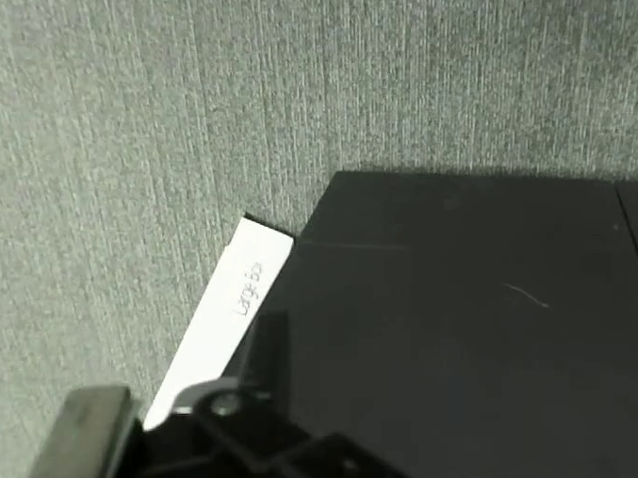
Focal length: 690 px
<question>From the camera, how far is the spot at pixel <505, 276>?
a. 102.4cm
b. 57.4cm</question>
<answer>b</answer>
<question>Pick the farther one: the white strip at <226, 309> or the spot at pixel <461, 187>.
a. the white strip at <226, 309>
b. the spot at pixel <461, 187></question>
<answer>a</answer>
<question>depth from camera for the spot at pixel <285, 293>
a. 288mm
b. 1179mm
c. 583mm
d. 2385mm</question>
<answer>c</answer>
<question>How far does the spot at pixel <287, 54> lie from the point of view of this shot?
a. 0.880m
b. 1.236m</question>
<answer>a</answer>
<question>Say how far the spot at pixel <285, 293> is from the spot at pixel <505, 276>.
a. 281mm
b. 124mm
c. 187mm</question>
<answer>c</answer>
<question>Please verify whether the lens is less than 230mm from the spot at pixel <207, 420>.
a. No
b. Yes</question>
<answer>b</answer>
